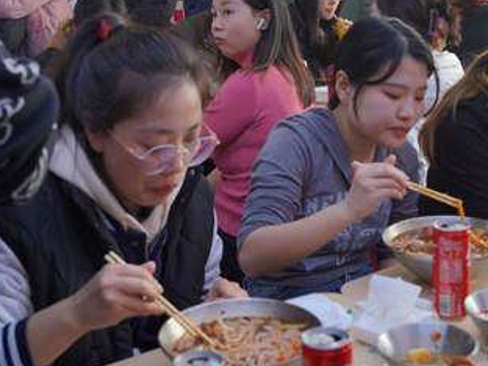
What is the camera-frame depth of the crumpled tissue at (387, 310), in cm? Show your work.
Edge pixels: (354, 314), (435, 314)
Real size across the view: about 15.9 cm
Size in pixels = 435 - 354 = 81 px
Focal length: about 830 px
Distance from the camera = focal length * real size / size in pixels = 830 * 15.9 / 81 = 162.9 cm
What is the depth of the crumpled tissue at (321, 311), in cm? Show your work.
Edge pixels: (296, 297), (347, 330)
Real size across the view: about 12.1 cm
Size in pixels = sqrt((347 - 296)^2 + (330 - 297)^2) = 61 px
Distance from the camera = focal length * real size / size in pixels = 830 * 12.1 / 61 = 164.6 cm
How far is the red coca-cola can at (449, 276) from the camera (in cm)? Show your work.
Edge pixels: (452, 220), (452, 320)
Real size across the view: about 19.2 cm
Size in pixels = 320 - 220 = 100 px
Distance from the camera = focal length * real size / size in pixels = 830 * 19.2 / 100 = 159.4 cm
